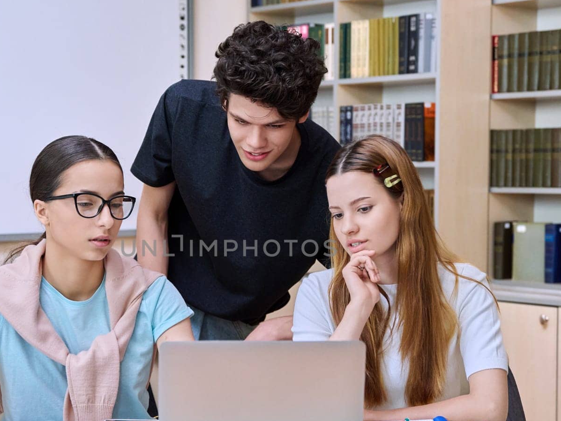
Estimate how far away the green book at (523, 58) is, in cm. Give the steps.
Edge pixels: (524, 33), (522, 91)
Real size ~ 24.3 cm
Size in pixels = sqrt((524 - 522)**2 + (91 - 33)**2) = 58 px
Focal length ~ 790 px
Distance = focal length * real size / size in pixels = 790 * 24.3 / 58 = 331.0 cm
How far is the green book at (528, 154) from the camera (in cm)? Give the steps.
Edge pixels: (529, 129), (528, 187)
Real size ~ 24.4 cm
Size in pixels = sqrt((529 - 528)**2 + (187 - 129)**2) = 58 px
Distance = focal length * real size / size in pixels = 790 * 24.4 / 58 = 332.3 cm
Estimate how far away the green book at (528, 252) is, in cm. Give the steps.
Edge pixels: (529, 222), (528, 282)
Real size ~ 25.4 cm
Size in pixels = sqrt((529 - 528)**2 + (282 - 222)**2) = 60 px
Distance = focal length * real size / size in pixels = 790 * 25.4 / 60 = 334.4 cm
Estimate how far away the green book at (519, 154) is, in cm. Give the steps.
Edge pixels: (520, 129), (518, 186)
Real size ~ 24.2 cm
Size in pixels = sqrt((520 - 518)**2 + (186 - 129)**2) = 57 px
Distance = focal length * real size / size in pixels = 790 * 24.2 / 57 = 335.4 cm
